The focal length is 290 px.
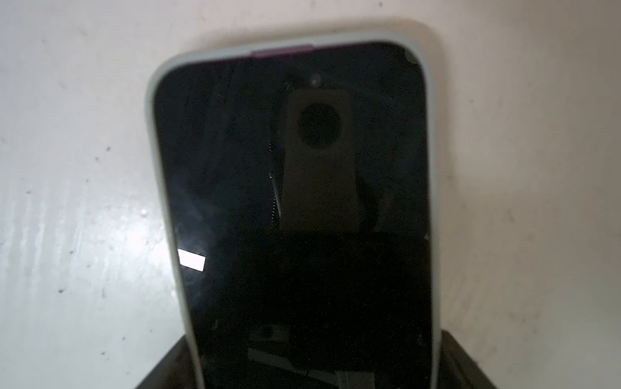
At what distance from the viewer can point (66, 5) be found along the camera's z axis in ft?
0.262

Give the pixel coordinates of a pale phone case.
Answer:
(431, 156)

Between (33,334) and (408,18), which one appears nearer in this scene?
(408,18)

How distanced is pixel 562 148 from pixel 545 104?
14 mm

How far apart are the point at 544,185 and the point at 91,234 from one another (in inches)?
5.56

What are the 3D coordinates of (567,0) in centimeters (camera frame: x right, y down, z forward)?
(7.0, -5.0, 7.8)

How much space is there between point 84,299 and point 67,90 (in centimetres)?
6.3

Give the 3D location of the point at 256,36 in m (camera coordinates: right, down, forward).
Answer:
(-0.015, -0.041, 0.080)

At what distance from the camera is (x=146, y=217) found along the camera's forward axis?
0.306ft

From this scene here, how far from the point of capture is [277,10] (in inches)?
3.10

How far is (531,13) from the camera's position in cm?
7.9

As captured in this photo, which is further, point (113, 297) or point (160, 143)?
point (113, 297)

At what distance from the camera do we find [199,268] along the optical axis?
86 millimetres

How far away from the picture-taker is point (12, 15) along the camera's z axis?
0.081 metres

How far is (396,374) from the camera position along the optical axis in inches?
3.53

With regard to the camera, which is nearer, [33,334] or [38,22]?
[38,22]

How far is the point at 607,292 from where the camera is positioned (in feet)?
0.309

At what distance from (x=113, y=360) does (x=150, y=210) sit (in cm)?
5.3
